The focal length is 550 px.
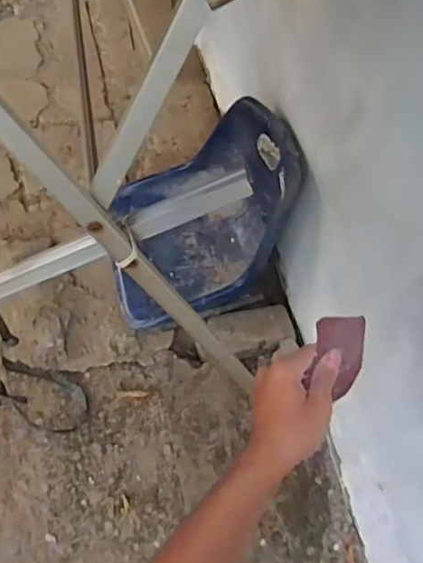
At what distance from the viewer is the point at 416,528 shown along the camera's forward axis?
111.0 centimetres

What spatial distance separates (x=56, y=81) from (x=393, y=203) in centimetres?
146.9

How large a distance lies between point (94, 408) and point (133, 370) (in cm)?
13.3

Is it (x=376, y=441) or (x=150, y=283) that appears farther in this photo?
(x=376, y=441)

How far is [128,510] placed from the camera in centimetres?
134.4

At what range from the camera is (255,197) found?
1.422 meters

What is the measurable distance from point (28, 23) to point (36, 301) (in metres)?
1.307

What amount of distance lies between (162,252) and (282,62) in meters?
0.582

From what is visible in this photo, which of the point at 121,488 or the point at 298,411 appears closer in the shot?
the point at 298,411

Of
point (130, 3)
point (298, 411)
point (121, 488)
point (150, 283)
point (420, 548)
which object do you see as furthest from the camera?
point (130, 3)

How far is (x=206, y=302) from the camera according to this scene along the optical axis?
1407mm

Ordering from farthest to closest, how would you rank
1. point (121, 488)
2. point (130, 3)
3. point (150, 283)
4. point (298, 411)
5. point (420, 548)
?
point (130, 3) > point (121, 488) > point (420, 548) > point (150, 283) > point (298, 411)

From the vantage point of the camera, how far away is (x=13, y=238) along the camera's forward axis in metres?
1.556

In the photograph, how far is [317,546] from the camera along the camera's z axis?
53.56 inches

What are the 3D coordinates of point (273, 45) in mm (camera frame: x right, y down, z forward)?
(159, -612, 1375)

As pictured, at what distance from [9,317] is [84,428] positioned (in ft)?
1.104

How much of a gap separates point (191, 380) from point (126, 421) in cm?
19.1

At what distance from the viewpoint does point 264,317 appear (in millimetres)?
1457

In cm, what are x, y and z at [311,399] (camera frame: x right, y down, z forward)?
(8.4, 9.9, 48.4)

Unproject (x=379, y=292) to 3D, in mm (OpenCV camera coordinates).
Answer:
(317, 17, 1062)

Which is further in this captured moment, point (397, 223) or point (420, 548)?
point (420, 548)

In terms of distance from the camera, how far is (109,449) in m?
1.382

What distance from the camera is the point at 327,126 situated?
109.7cm
